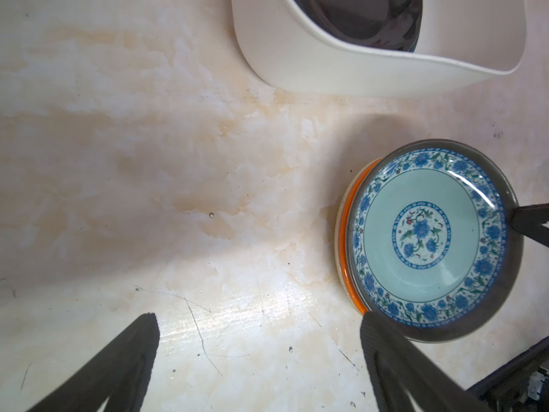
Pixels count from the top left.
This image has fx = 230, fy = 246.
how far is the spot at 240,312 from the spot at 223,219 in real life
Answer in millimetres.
69 mm
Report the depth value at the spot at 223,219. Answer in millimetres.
173 mm
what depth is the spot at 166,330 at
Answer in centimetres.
15.6 cm
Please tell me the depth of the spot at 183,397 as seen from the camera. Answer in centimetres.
16.1 cm
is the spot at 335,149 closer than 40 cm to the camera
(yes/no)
yes
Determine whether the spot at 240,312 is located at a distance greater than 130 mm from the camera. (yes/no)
yes
